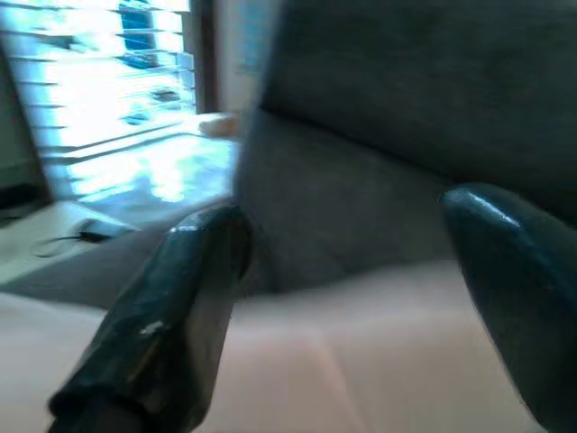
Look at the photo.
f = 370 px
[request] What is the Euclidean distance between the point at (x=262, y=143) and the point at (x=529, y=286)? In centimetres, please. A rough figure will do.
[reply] Approx. 55cm.
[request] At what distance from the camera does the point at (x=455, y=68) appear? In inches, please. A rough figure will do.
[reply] Approx. 16in.
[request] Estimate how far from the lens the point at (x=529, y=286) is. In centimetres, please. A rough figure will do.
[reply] Approx. 7cm.
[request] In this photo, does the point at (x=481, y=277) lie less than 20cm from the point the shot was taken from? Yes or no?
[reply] Yes.
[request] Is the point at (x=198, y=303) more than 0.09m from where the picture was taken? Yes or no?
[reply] No.
